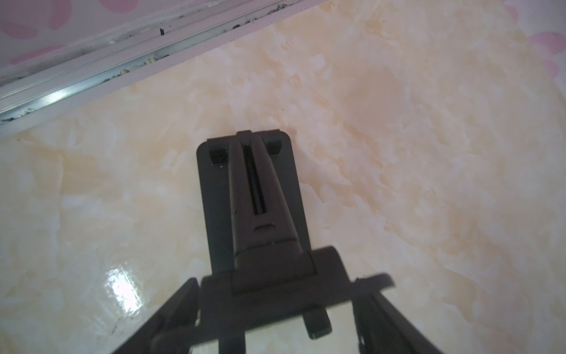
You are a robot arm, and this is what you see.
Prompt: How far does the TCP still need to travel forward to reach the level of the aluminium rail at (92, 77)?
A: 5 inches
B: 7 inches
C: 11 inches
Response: A

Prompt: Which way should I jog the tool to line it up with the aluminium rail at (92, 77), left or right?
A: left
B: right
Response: A

